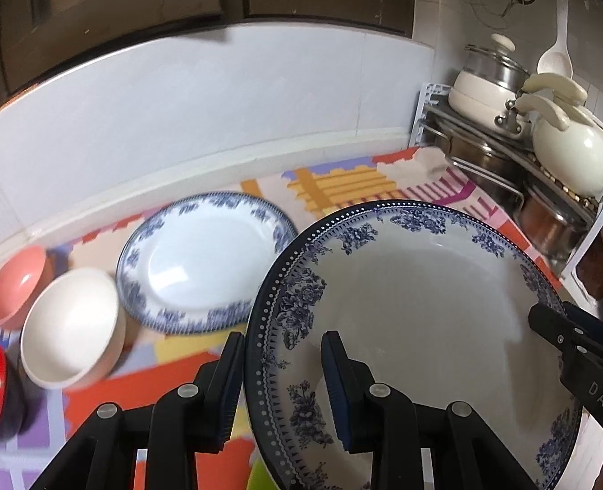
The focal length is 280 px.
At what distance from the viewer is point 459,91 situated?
14.83 inches

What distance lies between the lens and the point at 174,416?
59 millimetres

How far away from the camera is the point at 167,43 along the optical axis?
0.237m

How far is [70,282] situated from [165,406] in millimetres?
251

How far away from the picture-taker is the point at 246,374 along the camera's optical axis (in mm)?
102

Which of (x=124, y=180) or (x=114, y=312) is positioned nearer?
(x=114, y=312)

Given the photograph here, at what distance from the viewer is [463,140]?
1.284ft

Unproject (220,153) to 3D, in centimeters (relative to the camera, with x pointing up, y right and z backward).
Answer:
(13.5, -11.5, -37.6)

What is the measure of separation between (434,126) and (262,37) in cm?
33.9

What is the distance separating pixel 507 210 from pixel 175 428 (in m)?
0.556

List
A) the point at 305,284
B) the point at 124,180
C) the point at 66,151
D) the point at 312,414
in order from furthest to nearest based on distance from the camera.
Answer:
the point at 124,180 > the point at 66,151 > the point at 305,284 > the point at 312,414

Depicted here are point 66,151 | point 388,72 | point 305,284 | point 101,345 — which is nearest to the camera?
point 305,284

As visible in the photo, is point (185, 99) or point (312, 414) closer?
point (312, 414)

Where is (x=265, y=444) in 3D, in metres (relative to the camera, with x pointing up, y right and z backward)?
(-0.073, -0.012, -0.082)

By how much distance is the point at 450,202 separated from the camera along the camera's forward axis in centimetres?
41.5

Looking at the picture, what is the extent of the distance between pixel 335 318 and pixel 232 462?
0.143 m

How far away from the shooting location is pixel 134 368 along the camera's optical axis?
20.3cm

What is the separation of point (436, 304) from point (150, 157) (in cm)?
36.9

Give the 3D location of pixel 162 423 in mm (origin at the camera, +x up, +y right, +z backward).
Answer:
(-46, -36, -55)

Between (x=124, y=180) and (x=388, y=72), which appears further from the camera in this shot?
(x=388, y=72)

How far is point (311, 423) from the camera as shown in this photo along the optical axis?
9.6 centimetres

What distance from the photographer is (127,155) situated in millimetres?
304

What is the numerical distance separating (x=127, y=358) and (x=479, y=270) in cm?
30.8
